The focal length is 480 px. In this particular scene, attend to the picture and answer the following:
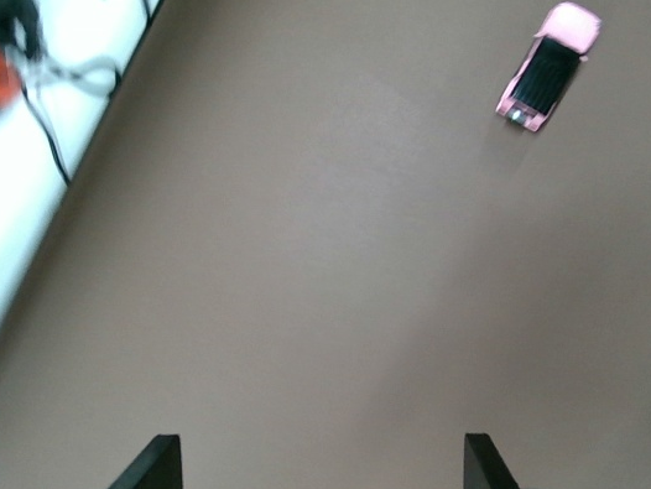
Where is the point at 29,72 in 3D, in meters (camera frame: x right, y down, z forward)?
(-0.293, -0.170, 0.496)

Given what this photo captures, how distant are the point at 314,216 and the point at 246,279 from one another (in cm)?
11.5

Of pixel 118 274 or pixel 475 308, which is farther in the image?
pixel 118 274

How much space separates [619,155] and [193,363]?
553 mm

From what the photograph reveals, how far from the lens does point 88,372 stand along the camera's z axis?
0.643 meters

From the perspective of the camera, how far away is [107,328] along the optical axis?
632 mm

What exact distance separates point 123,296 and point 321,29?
1.336ft

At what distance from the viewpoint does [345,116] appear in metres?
0.552

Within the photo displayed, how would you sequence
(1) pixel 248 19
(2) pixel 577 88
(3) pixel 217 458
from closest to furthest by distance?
(2) pixel 577 88, (1) pixel 248 19, (3) pixel 217 458

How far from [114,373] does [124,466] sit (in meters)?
0.128

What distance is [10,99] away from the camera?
495 millimetres

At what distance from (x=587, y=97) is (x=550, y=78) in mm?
53

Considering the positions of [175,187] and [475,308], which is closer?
[475,308]

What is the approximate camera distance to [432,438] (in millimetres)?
557

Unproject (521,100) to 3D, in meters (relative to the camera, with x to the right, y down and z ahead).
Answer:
(0.203, -0.148, 0.488)

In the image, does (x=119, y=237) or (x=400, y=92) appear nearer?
(x=400, y=92)

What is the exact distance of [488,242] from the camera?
52.9 centimetres

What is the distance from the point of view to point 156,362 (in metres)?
0.622

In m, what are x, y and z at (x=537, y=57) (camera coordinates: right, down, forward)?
(0.218, -0.192, 0.483)

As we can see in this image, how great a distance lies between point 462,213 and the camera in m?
0.533

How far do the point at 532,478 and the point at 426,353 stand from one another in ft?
0.633

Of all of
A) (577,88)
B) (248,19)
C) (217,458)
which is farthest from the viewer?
(217,458)

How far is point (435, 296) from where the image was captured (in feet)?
1.790
